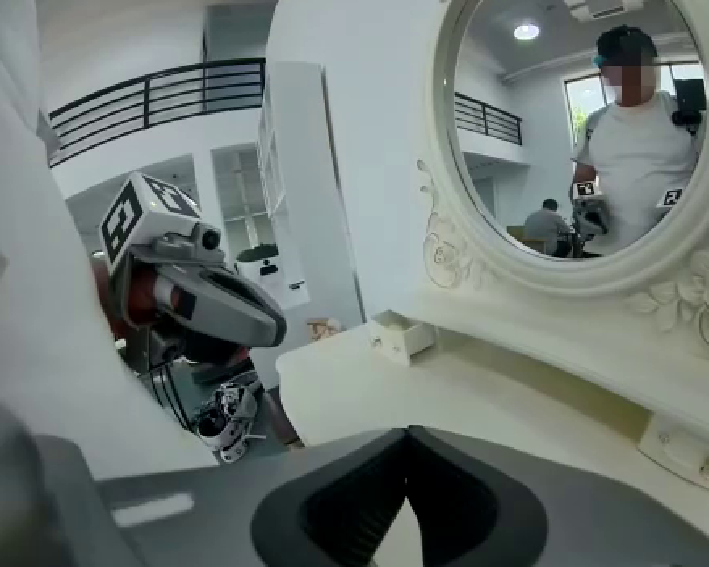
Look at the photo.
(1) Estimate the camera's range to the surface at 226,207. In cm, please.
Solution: ~344.2 centimeters
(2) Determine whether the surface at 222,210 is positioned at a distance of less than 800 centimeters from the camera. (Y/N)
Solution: Y
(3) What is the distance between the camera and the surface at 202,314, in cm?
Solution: ~16.4 centimeters
